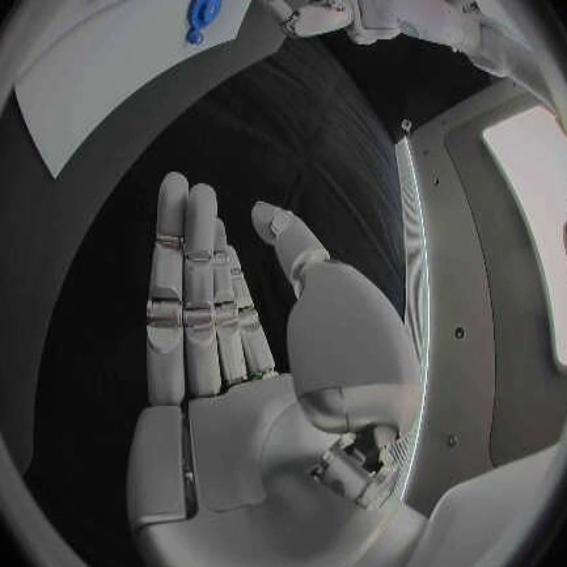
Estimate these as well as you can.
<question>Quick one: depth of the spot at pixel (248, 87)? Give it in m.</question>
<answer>0.370m.</answer>
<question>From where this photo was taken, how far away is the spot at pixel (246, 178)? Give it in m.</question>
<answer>0.342m.</answer>
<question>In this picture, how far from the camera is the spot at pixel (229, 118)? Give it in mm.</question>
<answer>332mm.</answer>
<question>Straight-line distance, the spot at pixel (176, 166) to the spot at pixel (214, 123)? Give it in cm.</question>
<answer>13.1cm.</answer>
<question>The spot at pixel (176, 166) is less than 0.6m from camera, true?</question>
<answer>Yes.</answer>
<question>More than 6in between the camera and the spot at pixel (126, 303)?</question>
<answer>Yes.</answer>
